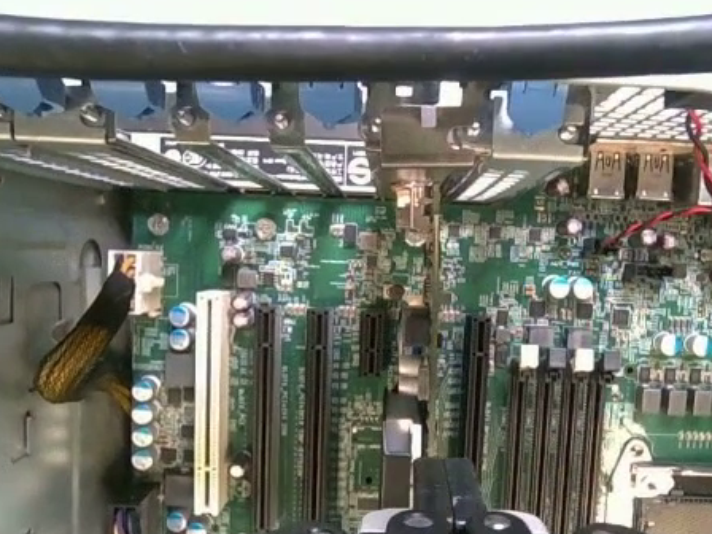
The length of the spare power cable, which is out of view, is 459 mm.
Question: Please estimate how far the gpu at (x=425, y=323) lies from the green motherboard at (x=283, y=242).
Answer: Approximately 0.080 meters

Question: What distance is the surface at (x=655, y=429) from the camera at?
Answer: Approximately 0.239 meters

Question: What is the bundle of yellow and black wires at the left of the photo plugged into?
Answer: The bundle is plugged into a white connector on the green circuit board.

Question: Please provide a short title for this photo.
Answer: Interior of an open desktop computer

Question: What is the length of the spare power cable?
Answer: 459 mm

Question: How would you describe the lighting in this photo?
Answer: Bright, with glare on metal parts

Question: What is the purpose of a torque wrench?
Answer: A torque wrench is used to tighten a fastener to a specified torque.

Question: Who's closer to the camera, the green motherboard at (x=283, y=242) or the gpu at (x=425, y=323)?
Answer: The gpu

